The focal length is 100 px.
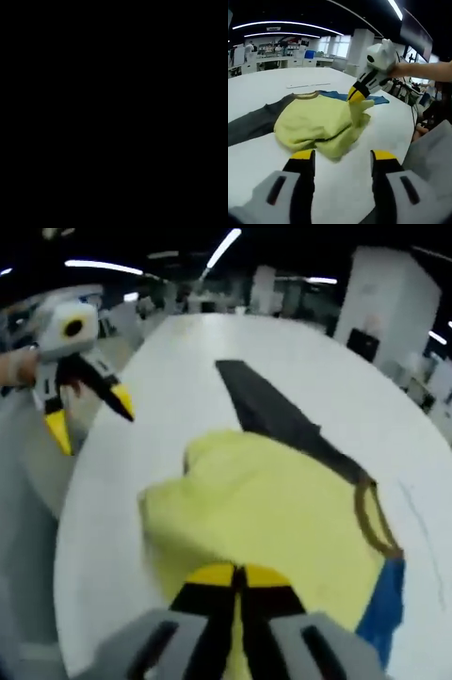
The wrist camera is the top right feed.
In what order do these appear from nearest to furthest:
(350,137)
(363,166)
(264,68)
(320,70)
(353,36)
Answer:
(363,166)
(350,137)
(320,70)
(264,68)
(353,36)

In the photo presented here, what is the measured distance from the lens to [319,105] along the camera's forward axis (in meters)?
0.380

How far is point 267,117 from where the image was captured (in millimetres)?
252

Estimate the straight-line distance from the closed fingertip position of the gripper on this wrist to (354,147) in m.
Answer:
0.141

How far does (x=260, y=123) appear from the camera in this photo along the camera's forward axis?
0.737 feet

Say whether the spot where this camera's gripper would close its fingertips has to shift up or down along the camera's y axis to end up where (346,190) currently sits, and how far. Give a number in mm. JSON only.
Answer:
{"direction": "down", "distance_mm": 108}

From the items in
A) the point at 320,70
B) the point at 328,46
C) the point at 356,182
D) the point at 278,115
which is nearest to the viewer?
the point at 356,182

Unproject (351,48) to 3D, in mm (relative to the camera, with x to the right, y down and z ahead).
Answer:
(542, -3178, 4212)

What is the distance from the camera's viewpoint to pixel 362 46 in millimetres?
3739

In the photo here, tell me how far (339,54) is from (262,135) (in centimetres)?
622.5

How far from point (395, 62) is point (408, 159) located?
0.977ft

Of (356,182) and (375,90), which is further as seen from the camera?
(375,90)

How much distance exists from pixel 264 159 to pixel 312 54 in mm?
2884

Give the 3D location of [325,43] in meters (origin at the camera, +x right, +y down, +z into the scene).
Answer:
(-1.025, -4.787, 5.671)

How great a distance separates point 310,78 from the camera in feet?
2.273

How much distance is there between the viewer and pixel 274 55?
8.798 feet

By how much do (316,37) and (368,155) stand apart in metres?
7.723

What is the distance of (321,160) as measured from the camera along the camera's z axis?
200mm

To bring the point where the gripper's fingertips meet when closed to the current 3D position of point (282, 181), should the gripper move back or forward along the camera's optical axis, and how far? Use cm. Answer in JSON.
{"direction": "back", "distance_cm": 7.6}

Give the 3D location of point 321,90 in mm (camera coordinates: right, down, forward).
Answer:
(-97, -108, 489)

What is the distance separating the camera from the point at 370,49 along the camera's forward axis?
198mm

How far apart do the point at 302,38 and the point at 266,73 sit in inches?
257.64

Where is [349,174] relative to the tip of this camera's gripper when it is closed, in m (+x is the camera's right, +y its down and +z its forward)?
(0.019, 0.088, 0.057)

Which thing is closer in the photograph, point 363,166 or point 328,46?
point 363,166

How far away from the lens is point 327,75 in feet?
2.804

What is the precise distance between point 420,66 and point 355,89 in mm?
228

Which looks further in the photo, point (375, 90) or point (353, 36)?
point (353, 36)
